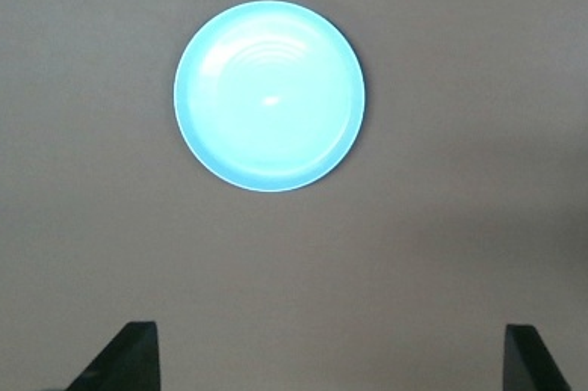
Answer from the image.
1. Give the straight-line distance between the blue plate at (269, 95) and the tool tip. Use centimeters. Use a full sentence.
The blue plate at (269, 95) lies roughly 43.8 centimeters from the fingertips.
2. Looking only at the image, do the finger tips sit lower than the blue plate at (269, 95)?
Yes.
